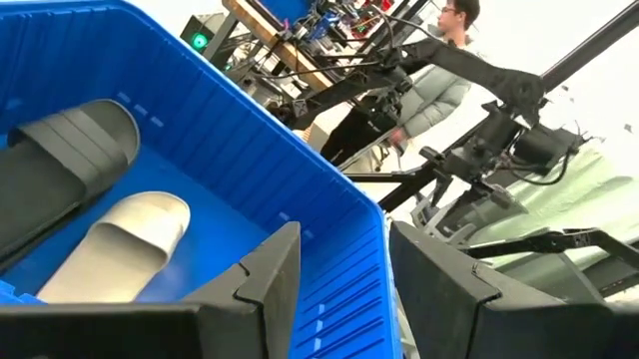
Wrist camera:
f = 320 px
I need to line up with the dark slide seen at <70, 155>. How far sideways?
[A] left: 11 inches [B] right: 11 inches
[A] left: 11 inches
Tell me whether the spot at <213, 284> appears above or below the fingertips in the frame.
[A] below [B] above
[A] below
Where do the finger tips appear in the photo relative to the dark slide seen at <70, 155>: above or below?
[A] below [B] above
[A] below
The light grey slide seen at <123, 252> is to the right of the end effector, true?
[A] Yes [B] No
[B] No
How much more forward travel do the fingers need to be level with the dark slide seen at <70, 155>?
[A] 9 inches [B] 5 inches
[A] 9 inches
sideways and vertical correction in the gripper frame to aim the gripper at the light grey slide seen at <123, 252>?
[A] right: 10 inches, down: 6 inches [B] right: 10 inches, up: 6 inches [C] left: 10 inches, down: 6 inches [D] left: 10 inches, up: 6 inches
[C] left: 10 inches, down: 6 inches
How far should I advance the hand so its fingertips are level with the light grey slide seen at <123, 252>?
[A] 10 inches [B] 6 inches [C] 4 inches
[A] 10 inches
